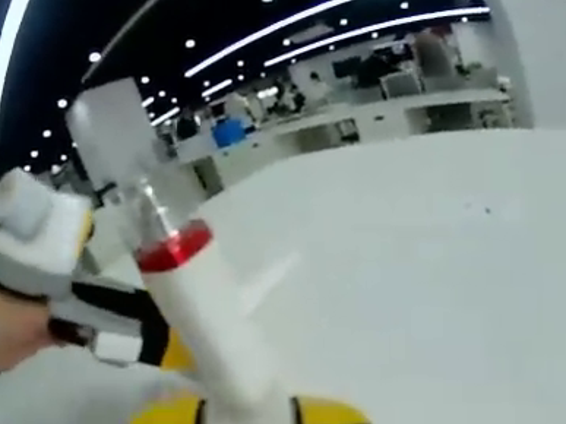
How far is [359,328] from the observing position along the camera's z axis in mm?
236

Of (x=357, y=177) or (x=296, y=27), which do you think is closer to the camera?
(x=357, y=177)

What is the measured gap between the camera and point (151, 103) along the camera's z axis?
468.8cm

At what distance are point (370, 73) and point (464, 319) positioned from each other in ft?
12.90

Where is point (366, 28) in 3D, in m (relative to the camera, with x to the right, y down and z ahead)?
(1.302, -2.803, 3.899)

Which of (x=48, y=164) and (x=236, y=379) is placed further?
(x=48, y=164)

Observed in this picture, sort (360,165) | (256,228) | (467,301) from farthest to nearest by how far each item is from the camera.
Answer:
(360,165), (256,228), (467,301)

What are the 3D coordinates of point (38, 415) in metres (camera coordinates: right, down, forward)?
(-0.270, 0.217, 0.199)

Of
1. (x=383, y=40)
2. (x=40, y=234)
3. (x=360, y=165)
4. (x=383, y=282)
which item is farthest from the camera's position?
(x=383, y=40)

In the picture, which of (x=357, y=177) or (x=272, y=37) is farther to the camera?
(x=272, y=37)

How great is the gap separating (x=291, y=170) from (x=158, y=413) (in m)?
0.90

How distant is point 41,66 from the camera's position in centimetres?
264.6

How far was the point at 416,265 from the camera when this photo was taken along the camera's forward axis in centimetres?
29.5

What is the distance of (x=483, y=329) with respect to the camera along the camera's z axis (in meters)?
0.19

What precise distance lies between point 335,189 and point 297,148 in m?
2.38

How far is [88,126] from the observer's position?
3.64m

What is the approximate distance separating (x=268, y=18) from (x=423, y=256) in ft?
15.76

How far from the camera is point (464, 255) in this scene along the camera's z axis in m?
0.28

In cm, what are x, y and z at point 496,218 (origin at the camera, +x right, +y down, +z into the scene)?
(27.7, -0.5, 32.7)

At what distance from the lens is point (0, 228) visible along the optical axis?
12.5 cm

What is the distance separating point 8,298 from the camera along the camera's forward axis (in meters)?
0.13

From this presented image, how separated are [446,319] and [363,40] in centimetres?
482.1

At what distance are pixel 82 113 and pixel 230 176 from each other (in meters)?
2.63
